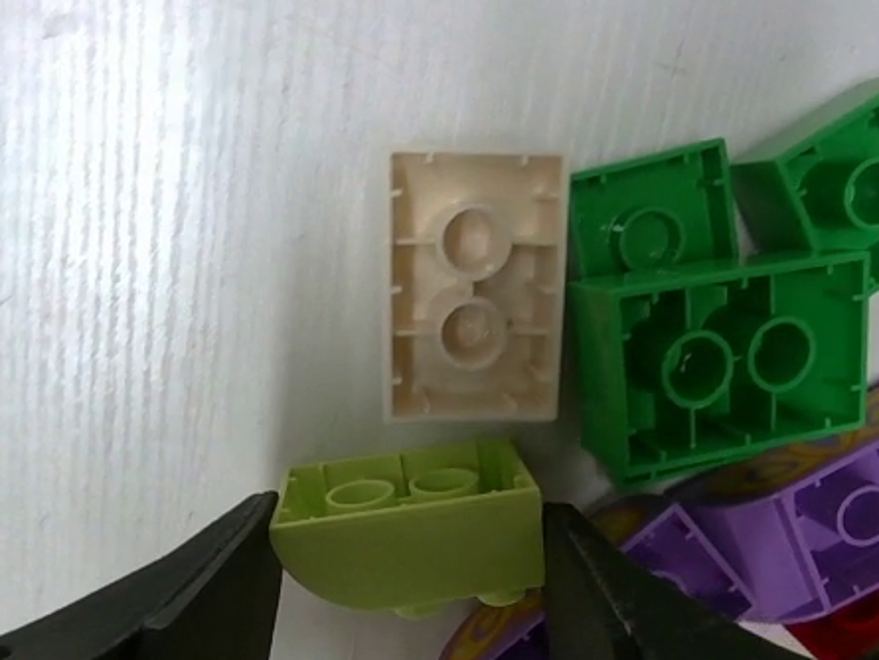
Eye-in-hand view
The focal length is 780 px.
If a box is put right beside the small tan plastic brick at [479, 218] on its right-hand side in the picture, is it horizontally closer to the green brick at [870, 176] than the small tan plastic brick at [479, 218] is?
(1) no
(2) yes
(2) yes
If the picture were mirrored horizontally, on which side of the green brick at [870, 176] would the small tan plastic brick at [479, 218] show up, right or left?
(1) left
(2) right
(2) right
